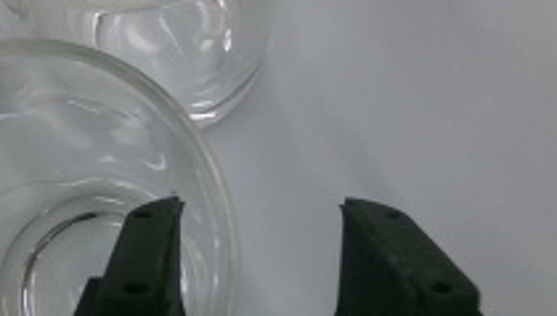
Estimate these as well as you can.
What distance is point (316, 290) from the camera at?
6.6 in

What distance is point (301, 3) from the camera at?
7.7 in

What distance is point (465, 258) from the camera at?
6.9 in

